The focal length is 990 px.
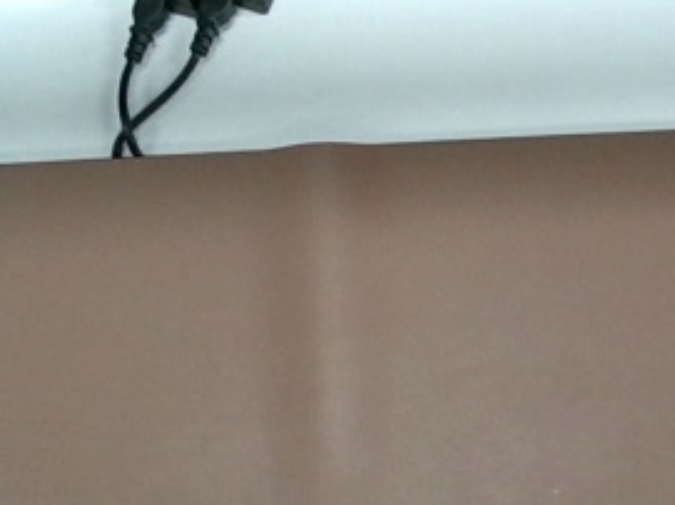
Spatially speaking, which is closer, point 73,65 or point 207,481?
point 207,481

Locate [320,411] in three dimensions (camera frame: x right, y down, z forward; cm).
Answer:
(-1.0, 9.7, 59.5)

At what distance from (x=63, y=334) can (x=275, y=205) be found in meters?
0.156

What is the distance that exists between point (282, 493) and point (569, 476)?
0.170 meters

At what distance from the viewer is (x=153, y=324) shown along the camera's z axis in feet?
2.044

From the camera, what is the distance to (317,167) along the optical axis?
2.184ft

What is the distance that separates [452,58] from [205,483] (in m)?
0.324

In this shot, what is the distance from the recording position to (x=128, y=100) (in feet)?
2.204

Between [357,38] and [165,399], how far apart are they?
272mm

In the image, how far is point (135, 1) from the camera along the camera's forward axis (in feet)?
2.194

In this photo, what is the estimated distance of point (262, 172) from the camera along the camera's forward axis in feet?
2.187

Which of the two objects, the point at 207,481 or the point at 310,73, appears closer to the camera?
the point at 207,481

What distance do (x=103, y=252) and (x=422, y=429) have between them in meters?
0.234

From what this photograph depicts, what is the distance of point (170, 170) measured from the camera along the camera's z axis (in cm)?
67.1

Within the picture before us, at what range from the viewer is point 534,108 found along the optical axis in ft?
2.208

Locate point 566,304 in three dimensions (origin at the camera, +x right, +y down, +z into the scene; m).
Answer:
(0.144, 0.033, 0.614)

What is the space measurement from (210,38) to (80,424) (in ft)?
0.863

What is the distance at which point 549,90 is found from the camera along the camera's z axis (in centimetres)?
67.3

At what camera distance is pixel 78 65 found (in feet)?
2.237

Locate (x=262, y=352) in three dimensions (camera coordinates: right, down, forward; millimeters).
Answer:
(-46, 62, 613)
